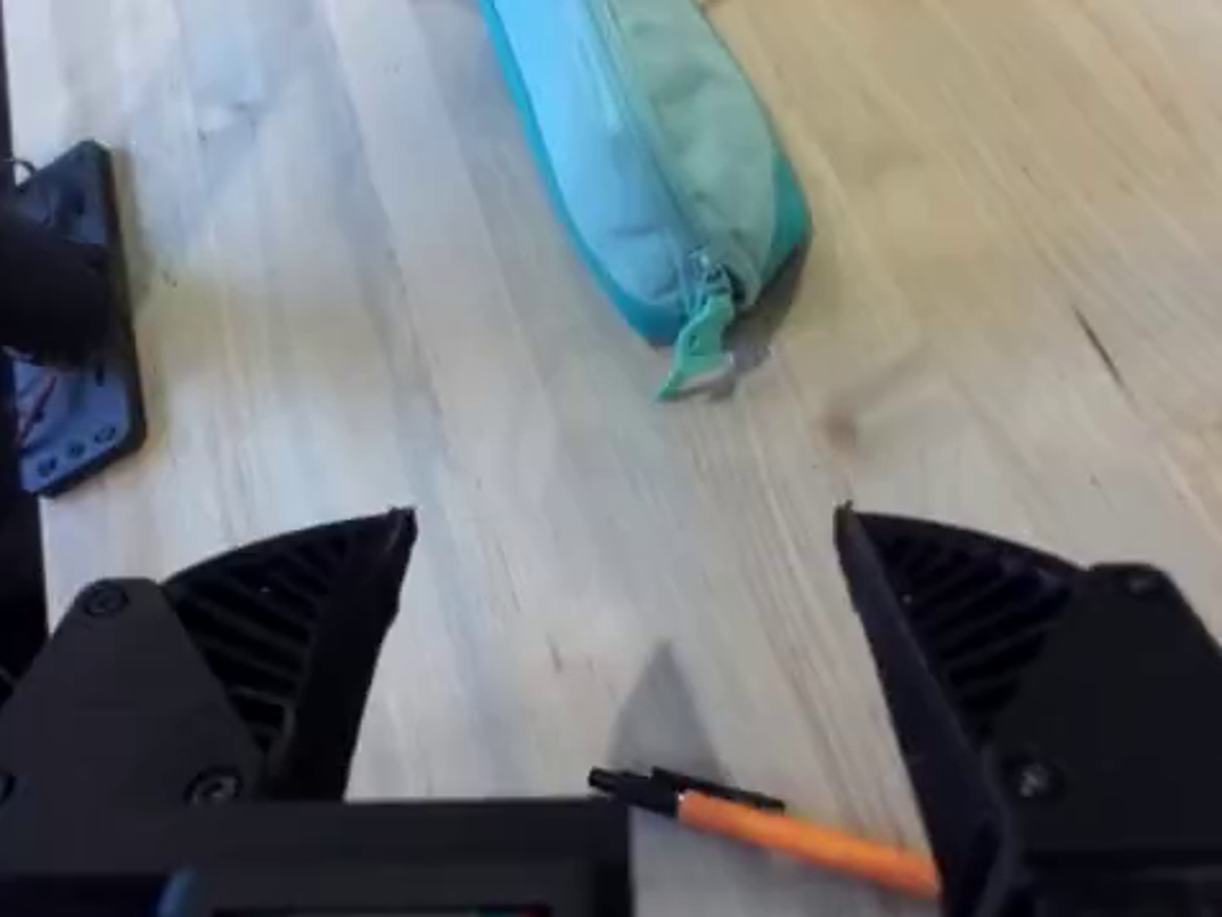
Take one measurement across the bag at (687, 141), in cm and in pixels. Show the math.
Real size ≈ 8.1 cm
Edge pixels: (557, 207), (759, 106)
Size in pixels = √((759 − 557)² + (207 − 106)²) = 226 px
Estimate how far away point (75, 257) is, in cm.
46.7
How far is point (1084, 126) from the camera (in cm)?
32.5
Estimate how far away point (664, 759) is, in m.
0.31
